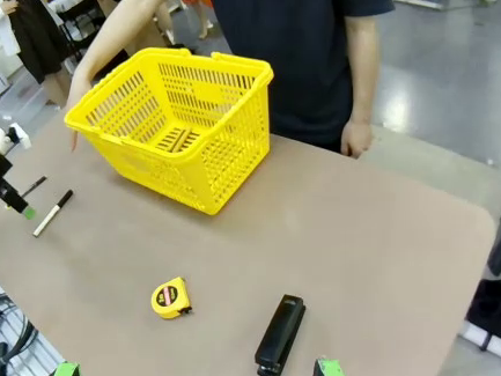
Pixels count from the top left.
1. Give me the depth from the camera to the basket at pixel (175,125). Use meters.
It's about 0.952 m away.
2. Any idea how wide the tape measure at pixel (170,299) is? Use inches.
About 2.5 in across.
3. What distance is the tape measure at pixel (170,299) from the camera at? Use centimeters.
Close to 66.1 cm.
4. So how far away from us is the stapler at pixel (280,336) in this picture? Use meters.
0.549 m or so.
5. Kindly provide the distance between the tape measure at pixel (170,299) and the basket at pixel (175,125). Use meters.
Close to 0.462 m.
